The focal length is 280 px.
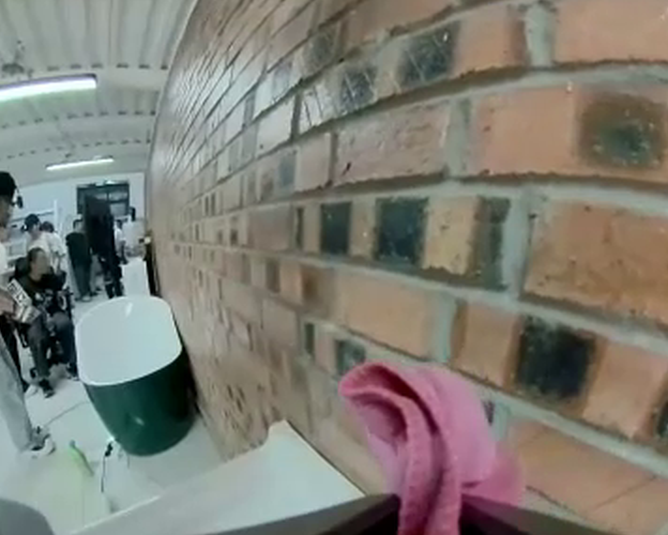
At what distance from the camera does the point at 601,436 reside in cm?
8.1

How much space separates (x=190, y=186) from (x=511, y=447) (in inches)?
40.21

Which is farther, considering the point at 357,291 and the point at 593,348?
the point at 357,291

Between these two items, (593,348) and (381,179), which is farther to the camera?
(381,179)

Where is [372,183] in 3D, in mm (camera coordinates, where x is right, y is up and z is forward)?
(27, 65, 221)

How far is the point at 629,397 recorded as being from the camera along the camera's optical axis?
0.074 metres

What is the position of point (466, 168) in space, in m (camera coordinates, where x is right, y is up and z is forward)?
(0.072, 0.061, 0.154)

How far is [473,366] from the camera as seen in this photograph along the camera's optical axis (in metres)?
0.149

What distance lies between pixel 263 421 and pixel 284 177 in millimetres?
460

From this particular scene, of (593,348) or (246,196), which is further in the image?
(246,196)

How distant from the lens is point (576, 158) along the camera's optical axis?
103 mm

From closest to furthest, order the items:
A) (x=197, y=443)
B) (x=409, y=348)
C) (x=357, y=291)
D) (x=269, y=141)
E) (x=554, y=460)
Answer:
(x=554, y=460) < (x=409, y=348) < (x=357, y=291) < (x=269, y=141) < (x=197, y=443)

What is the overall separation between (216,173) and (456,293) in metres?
0.592

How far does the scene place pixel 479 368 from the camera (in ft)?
0.478

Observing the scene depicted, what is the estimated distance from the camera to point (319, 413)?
1.066 feet

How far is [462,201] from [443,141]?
4.1 centimetres

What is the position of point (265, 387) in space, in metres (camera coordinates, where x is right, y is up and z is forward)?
(-0.129, -0.203, 0.482)

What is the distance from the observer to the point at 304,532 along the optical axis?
5.6cm

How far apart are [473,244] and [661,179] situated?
0.330 feet

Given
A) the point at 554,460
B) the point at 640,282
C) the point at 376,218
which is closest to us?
the point at 640,282

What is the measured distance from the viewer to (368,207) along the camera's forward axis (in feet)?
0.738

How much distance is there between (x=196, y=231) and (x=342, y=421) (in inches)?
29.15

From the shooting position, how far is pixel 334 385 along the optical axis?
286 mm
